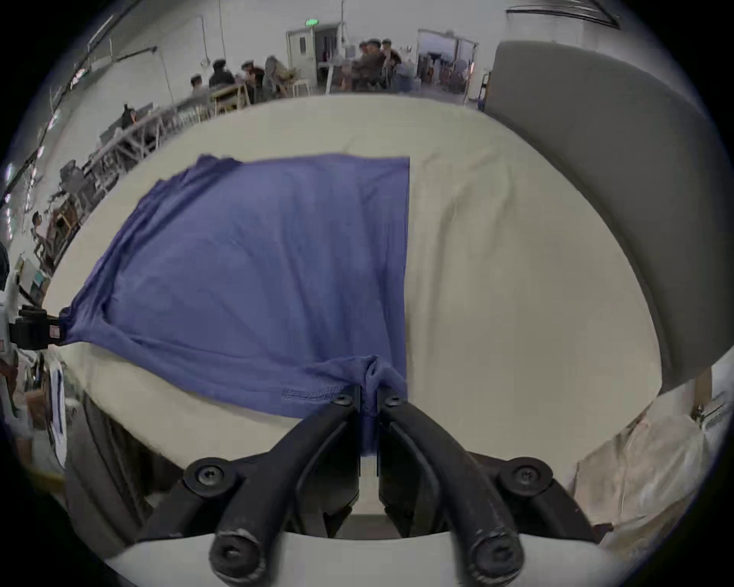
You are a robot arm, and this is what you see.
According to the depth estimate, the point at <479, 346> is 17 centimetres from the camera.
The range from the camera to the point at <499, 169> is 36 centimetres.
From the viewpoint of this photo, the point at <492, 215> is 26 centimetres away.
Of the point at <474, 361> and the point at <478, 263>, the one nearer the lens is the point at <474, 361>.
